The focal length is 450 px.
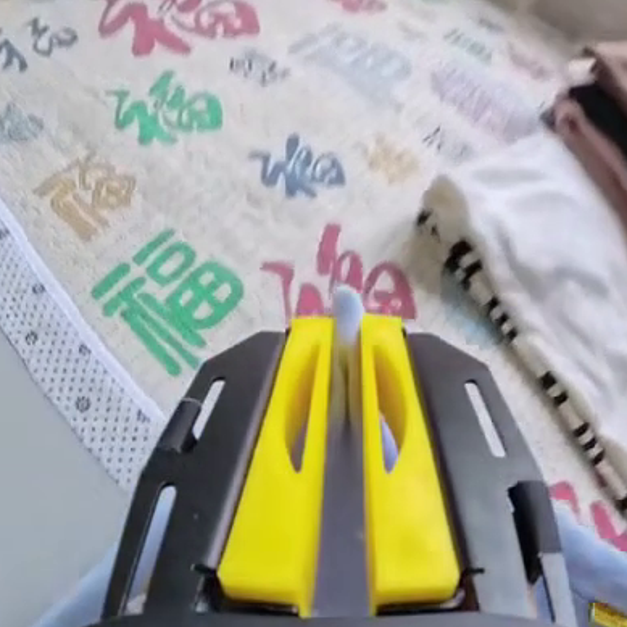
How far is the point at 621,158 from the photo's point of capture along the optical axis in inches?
22.28

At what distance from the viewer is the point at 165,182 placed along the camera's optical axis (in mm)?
430

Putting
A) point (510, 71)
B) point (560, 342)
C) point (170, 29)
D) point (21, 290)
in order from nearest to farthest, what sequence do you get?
point (21, 290) < point (560, 342) < point (170, 29) < point (510, 71)

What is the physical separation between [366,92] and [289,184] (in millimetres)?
225

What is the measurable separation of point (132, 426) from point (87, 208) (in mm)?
214

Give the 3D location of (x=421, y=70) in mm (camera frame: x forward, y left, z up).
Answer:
(653, -171, 393)

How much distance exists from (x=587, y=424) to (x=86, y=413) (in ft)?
1.565

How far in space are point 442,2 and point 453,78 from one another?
0.358 meters

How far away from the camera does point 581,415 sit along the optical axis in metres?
0.421

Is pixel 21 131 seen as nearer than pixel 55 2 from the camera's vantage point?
Yes

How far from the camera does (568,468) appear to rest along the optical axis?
40.5 centimetres

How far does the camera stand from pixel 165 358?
0.358m

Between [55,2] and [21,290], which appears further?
[55,2]

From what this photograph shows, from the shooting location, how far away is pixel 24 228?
1.211 feet

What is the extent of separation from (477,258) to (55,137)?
18.57 inches

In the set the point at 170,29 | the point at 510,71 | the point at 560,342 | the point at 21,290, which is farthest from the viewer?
the point at 510,71

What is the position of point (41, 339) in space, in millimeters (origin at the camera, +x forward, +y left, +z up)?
(328, 220, -21)

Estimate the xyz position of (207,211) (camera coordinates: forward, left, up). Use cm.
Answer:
(42.6, 10.4, 9.8)

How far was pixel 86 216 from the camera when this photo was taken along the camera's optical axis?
0.392 metres

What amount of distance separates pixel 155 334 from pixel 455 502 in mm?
331

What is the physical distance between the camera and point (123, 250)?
38.8 cm

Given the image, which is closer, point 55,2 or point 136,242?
point 136,242

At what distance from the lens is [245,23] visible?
59.5 cm
